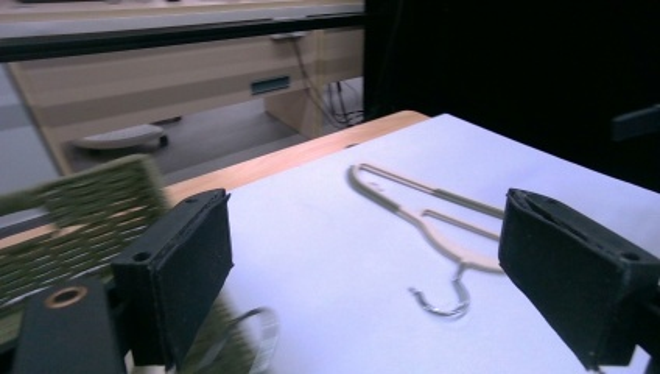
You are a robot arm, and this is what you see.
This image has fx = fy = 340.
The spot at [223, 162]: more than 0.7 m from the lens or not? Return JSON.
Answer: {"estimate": true}
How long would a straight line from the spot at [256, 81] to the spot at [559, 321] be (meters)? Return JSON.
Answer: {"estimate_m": 1.62}
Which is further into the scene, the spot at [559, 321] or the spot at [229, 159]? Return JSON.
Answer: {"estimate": "spot at [229, 159]"}
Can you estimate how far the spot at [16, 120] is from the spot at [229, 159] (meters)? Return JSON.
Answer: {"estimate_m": 0.82}
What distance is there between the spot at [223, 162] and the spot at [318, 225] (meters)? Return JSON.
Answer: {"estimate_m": 1.38}
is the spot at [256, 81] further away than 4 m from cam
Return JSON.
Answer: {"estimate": false}
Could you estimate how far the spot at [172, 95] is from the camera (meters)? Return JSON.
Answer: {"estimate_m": 1.37}
